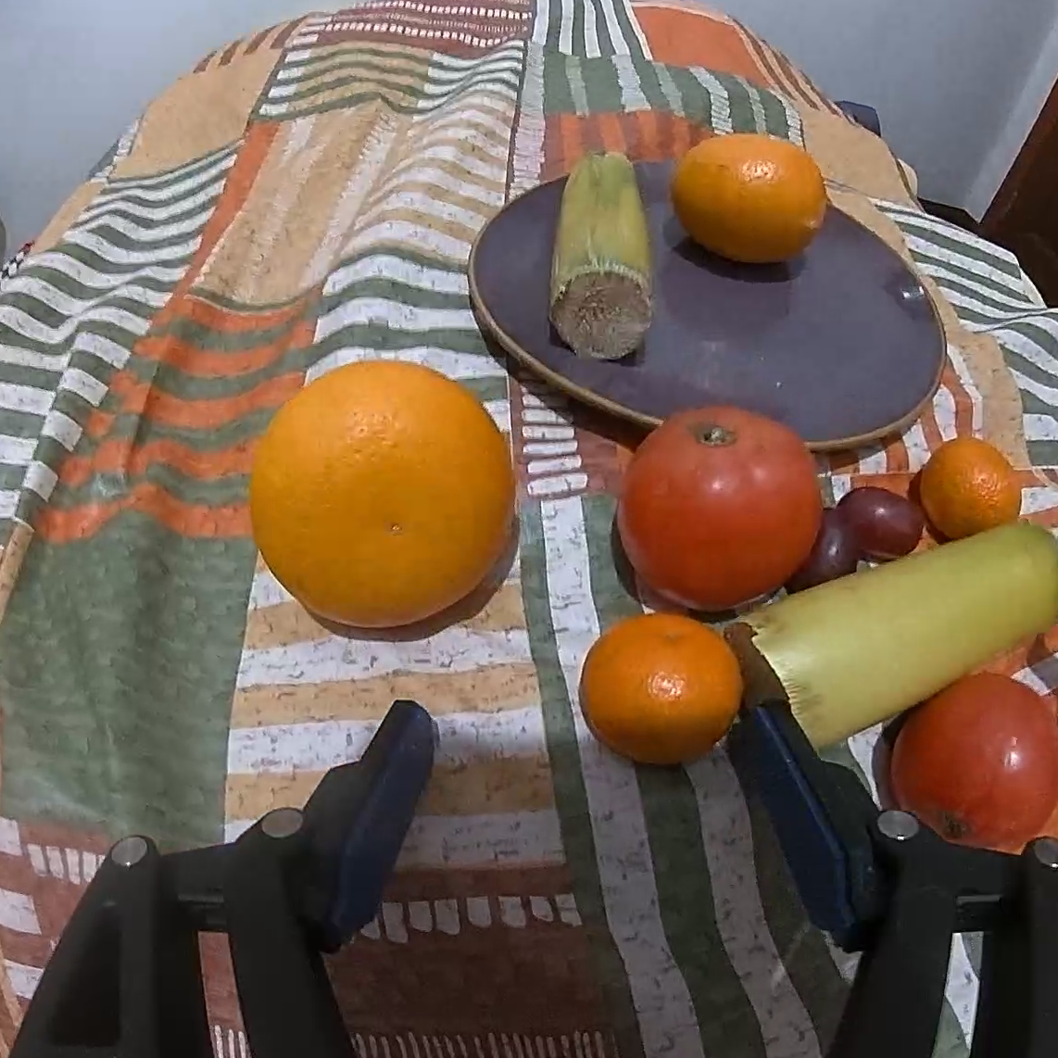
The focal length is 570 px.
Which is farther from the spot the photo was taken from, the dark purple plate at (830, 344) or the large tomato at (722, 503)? The dark purple plate.
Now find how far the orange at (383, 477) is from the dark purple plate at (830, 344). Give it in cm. 18.1 centimeters.
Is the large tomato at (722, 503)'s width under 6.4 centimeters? Yes.
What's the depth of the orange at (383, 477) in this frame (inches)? 4.0 inches.
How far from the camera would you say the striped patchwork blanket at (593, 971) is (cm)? 9.4 centimeters.
